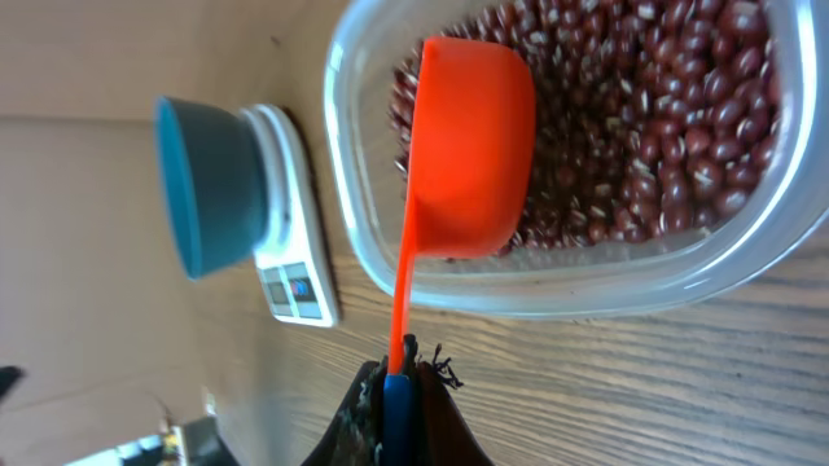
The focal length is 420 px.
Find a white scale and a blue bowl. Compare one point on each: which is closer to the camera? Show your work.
White scale: at (289, 253), depth: about 39.5 cm
Blue bowl: at (209, 150), depth: about 32.6 cm
Depths: 32.6 < 39.5
Closer: blue bowl
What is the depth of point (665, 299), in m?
0.088
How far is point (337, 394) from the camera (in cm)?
41.1
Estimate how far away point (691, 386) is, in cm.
15.0
